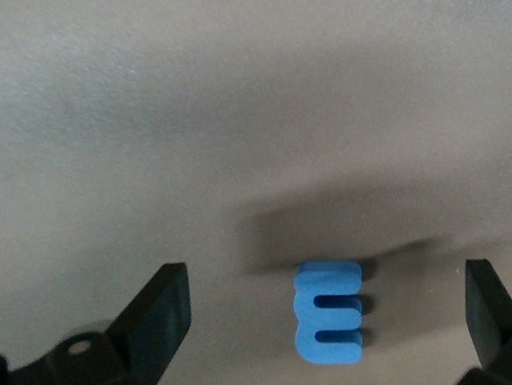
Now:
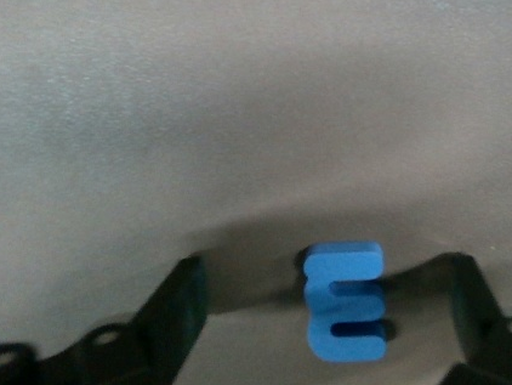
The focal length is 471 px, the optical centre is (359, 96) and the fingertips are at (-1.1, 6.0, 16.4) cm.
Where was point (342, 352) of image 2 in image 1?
[324, 355]
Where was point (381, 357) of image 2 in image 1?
[357, 360]
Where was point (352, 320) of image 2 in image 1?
[334, 328]
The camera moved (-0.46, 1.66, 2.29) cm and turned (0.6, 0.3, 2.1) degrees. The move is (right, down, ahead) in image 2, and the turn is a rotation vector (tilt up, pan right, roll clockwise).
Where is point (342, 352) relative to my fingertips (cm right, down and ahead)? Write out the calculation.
Match in image 1: (324, 355)
Lens distortion: small
With the camera's turn undone = (324, 355) rotated by (-0.6, -0.3, -2.1) degrees = (331, 363)
Shift in x = 331 - 342 = -11 px
Pixels from centre = 331 - 359 = -28 px
Depth = (focal length · move right - pixels from centre · move ahead) / shift = (471 · (-0.46) - (-28) · 2.29) / (-11) = (-216.66 - (-64.12)) / (-11) = -152.54 / (-11) = 13.9 cm
Right of the camera = (x - centre x) · depth / focal length = (342 - 359) · 13.9 / 471 = -0.5 cm
Down from the camera = (y - centre y) · depth / focal length = (352 - 96) · 13.9 / 471 = 7.6 cm
From the fingertips = (right, down, depth) - fingertips = (-0.5, 7.6, 13.9) - (-1.1, 6.0, 16.4) = (0.6, 1.6, -2.5) cm
Between the fingers? maybe
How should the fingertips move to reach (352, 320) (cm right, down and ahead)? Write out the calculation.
Match in image 1: (334, 328)
Lens distortion: small, but there's too little parallax to triangulate reliably
Depth by eye ≈ 14.4 cm
Right of the camera = (x - centre x) · depth / focal length = (352 - 359) · 14.4 / 471 = -0.2 cm
Down from the camera = (y - centre y) · depth / focal length = (320 - 96) · 14.4 / 471 = 6.8 cm
From the fingertips = (right, down, depth) - fingertips = (-0.2, 6.8, 14.4) - (-1.1, 6.0, 16.4) = (0.9, 0.8, -2.0) cm
Between the fingers? yes
